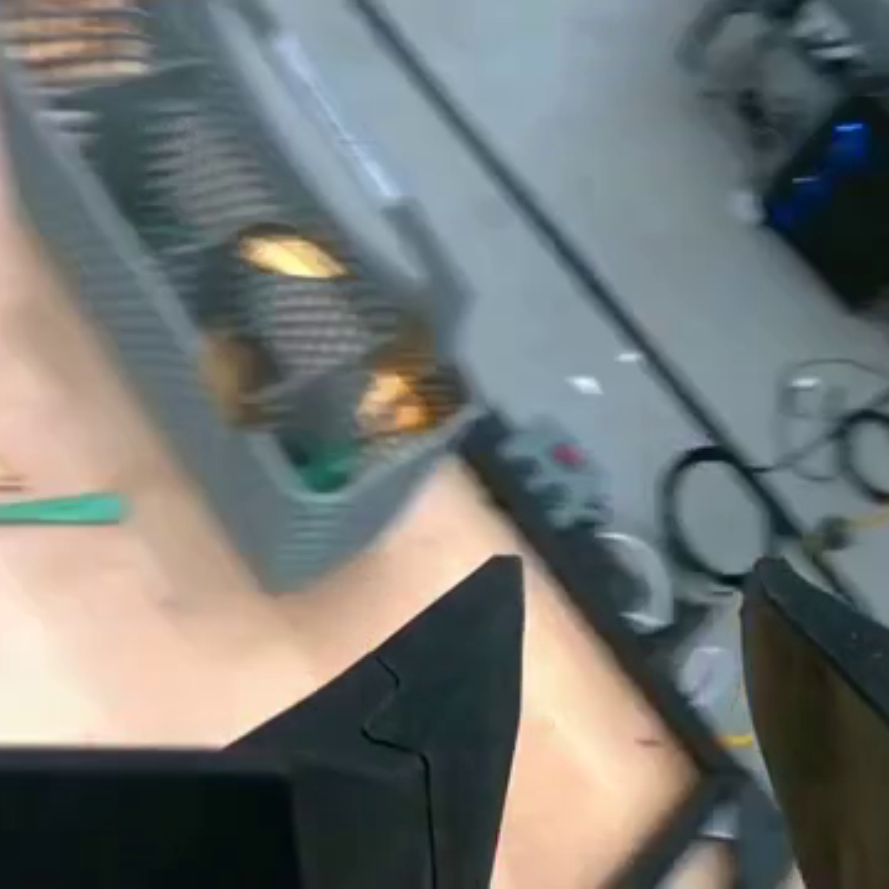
Relative to the end effector, the basket at x=209, y=293 falls on the left.
The remaining forward travel before the fingers are even with the basket at x=209, y=293 is 34 cm.
